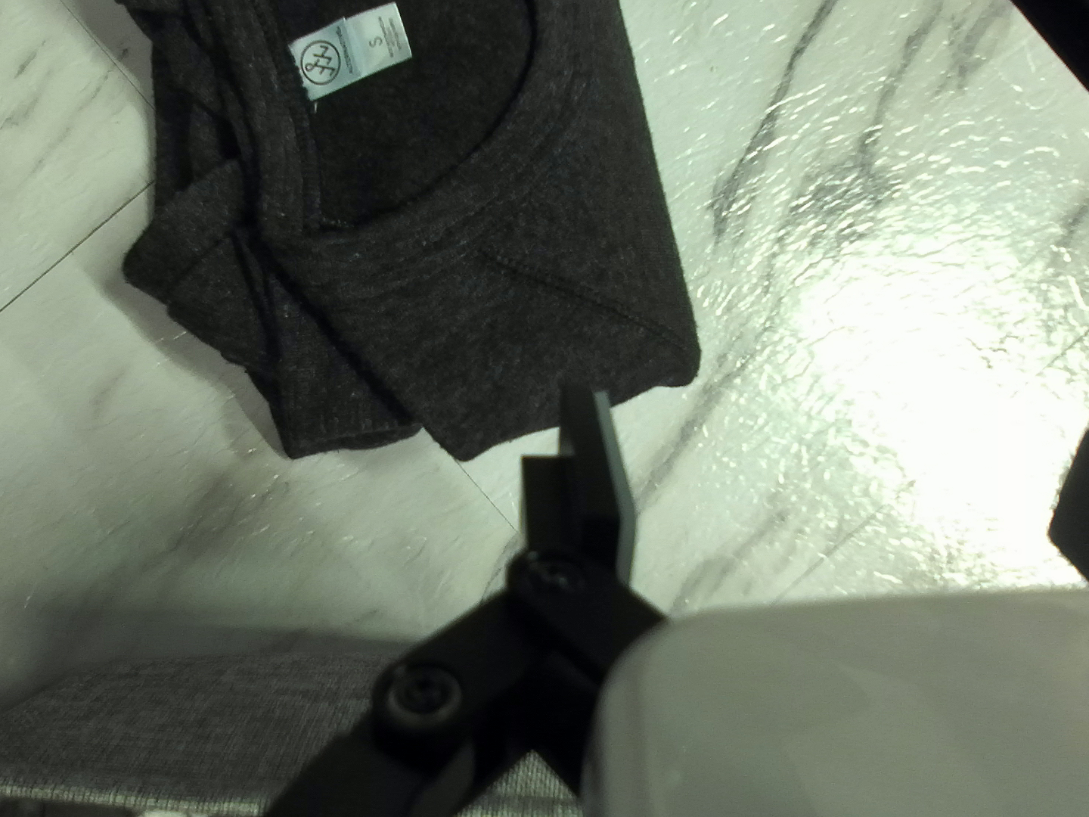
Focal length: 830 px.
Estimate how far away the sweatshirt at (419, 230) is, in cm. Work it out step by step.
Actual span ≈ 18.9 cm
Edge pixels: (144, 230), (671, 230)
Span in pixels = 671 - 144 = 527 px
Depth = focal length × actual span / span in pixels = 830 × 18.9 / 527 = 29.8 cm
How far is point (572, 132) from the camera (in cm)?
29.0
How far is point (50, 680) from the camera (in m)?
0.35
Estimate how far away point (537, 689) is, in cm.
10.3
